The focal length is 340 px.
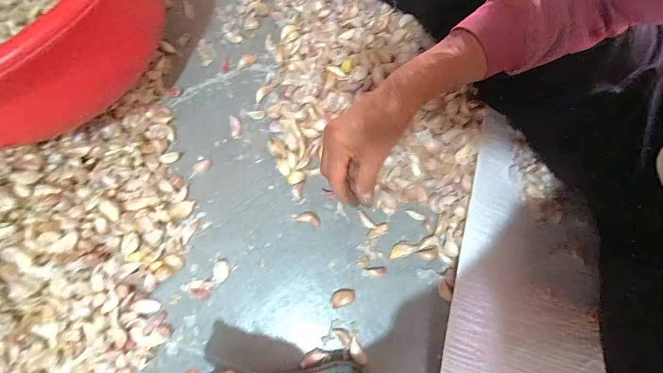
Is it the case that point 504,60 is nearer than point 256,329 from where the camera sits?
Yes

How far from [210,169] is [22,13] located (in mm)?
283

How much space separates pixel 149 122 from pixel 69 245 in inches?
7.16

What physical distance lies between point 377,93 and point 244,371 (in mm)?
348

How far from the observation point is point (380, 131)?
13.41 inches

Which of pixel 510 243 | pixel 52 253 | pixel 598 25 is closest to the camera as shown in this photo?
pixel 598 25

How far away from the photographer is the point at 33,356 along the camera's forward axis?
36.1cm

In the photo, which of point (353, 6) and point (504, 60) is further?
point (353, 6)

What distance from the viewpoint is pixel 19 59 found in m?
0.277

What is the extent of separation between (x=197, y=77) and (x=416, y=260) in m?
0.393

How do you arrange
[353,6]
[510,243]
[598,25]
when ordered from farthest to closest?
[353,6] → [510,243] → [598,25]

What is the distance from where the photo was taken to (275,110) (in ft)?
1.523

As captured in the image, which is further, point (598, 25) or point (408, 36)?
point (408, 36)

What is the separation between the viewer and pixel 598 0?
11.20 inches

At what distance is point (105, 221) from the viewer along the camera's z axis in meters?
0.404

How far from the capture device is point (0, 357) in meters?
0.352

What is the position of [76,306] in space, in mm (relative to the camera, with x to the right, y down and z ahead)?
(-285, 134, 382)

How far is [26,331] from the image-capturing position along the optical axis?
0.362m

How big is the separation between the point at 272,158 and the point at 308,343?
23.6 cm

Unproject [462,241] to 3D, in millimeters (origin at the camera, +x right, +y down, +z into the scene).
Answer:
(156, 66, 407)

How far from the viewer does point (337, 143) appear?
1.146ft

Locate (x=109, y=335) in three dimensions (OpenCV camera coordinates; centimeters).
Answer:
(-25.7, 17.3, 39.5)

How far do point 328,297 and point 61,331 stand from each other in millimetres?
291
